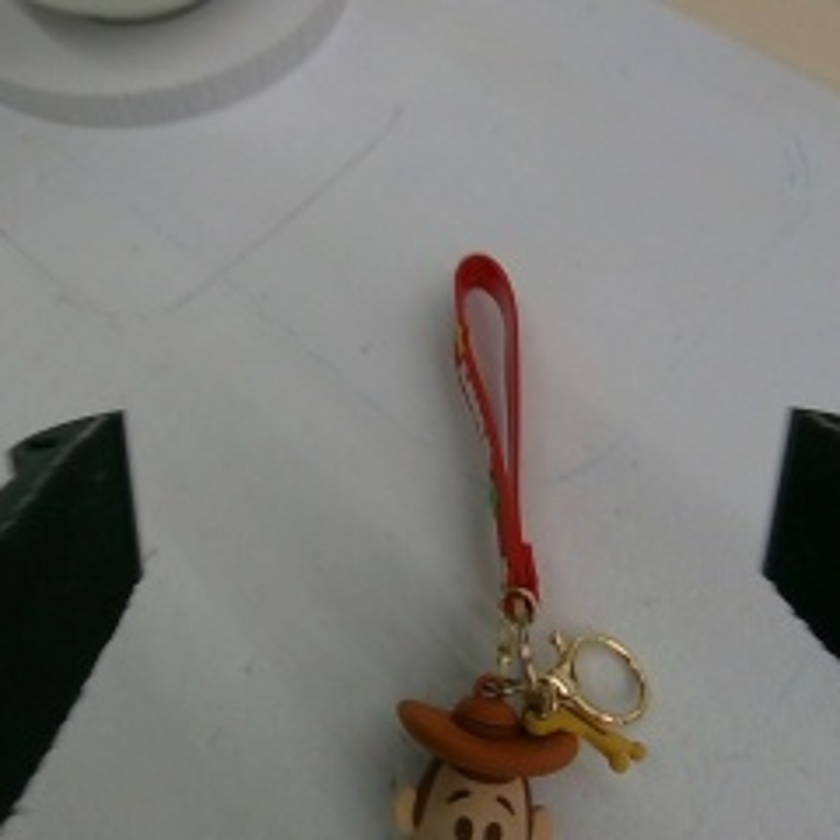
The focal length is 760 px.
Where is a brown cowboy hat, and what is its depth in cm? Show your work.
Position in the image: (477, 736)
Opposite edges: (461, 768), (505, 705)
Size in pixels = √((505 - 461)² + (768 - 705)²) = 77 px
True size ≈ 1.7 cm
Distance from the camera = focal length × true size / size in pixels = 760 × 1.7 / 77 = 16.8 cm
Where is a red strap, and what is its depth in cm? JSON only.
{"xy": [481, 274], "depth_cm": 23.3}
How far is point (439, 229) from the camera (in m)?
0.26
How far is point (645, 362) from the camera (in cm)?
23.2
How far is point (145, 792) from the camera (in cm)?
18.6
